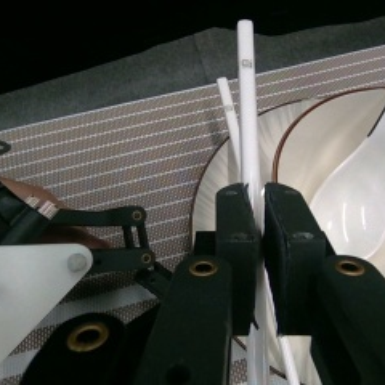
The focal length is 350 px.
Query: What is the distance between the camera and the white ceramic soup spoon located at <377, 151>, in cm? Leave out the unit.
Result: 17.4
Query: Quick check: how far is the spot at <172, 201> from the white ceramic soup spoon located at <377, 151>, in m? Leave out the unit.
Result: 0.133
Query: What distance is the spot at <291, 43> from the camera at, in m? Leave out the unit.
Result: 1.097
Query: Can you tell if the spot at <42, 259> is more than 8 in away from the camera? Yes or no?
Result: no
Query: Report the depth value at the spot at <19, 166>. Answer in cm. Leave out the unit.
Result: 28.1
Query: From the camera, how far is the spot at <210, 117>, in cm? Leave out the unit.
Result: 27.5
